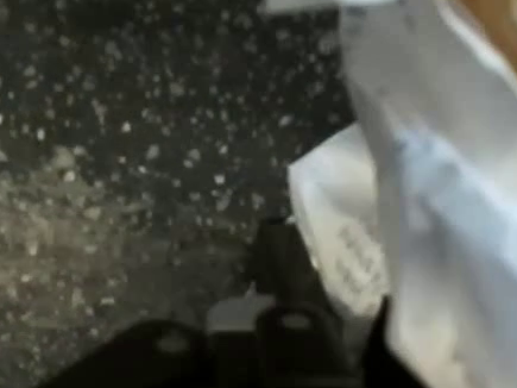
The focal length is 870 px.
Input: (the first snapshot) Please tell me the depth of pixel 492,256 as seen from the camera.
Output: Approx. 0.087 m.
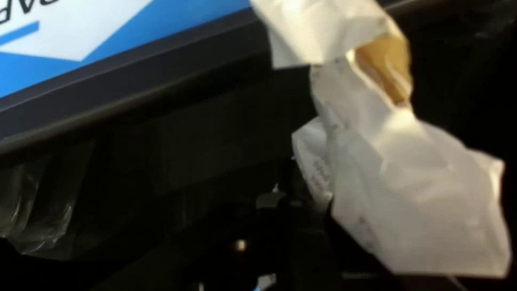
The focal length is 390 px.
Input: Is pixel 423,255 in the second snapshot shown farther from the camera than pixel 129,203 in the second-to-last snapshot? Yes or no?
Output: No.
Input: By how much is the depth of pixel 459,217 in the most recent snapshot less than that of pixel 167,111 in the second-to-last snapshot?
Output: 0.079 m.
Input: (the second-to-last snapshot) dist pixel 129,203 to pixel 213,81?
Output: Approx. 0.031 m.
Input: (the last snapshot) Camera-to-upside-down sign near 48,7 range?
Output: Approx. 0.182 m.
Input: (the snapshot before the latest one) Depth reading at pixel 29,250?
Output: Approx. 0.180 m.
